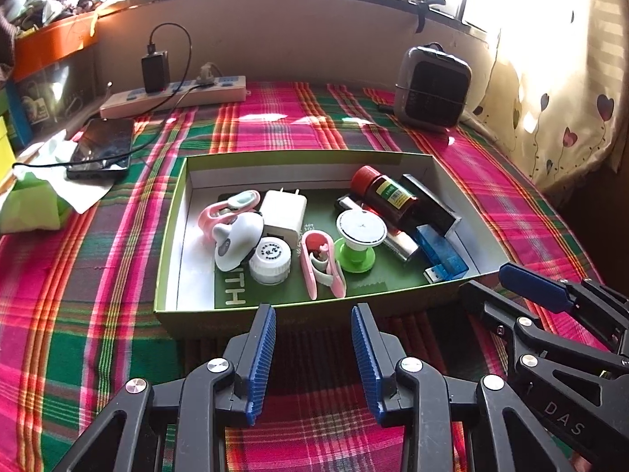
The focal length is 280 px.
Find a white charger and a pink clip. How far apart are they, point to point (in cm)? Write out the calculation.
White charger: pixel (283, 209), depth ≈ 20.0 cm
Pink clip: pixel (320, 266), depth ≈ 17.9 cm
Gap in the image plane ≈ 4.7 cm
Depth gap = 20.0 − 17.9 = 2.1 cm
Total distance = √(gap in the image plane² + depth gap²) = √(4.7² + 2.1²) = 5.1 cm
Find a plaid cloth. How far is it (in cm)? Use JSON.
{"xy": [315, 450], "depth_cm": 11.5}
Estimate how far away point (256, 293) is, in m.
0.172
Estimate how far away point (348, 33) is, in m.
0.446
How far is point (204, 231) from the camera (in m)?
0.187
